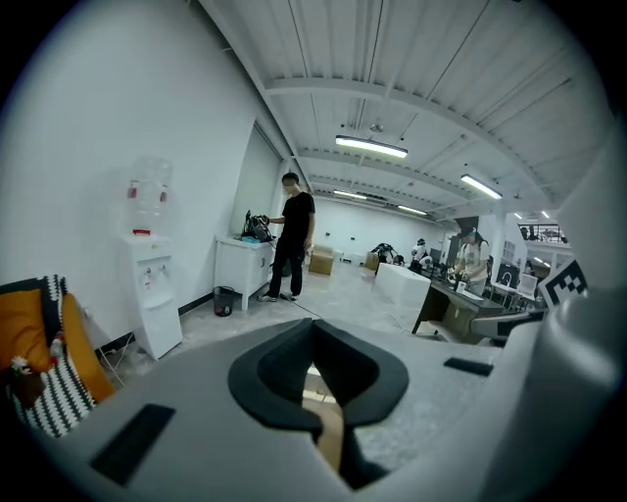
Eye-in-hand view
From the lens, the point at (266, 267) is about 2.039 m away.
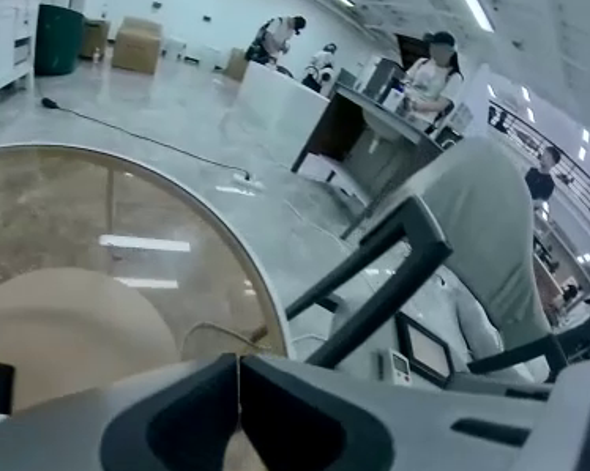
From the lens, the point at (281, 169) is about 1.874 m away.
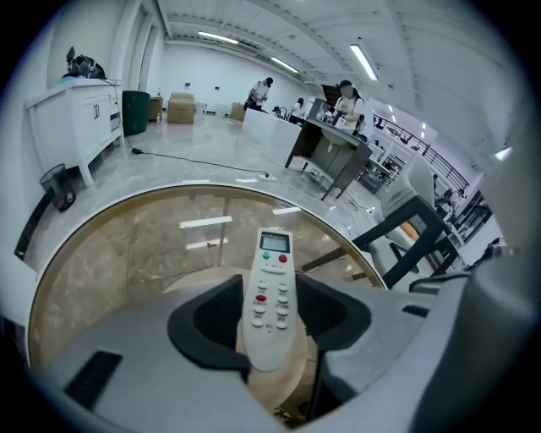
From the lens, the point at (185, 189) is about 0.219 m away.
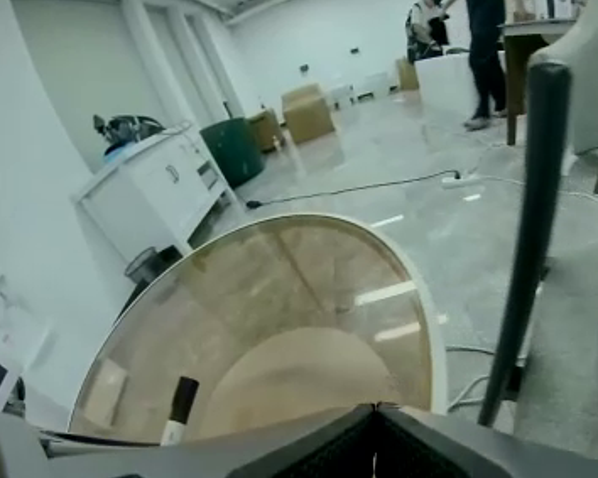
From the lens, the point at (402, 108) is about 3.188 m away.
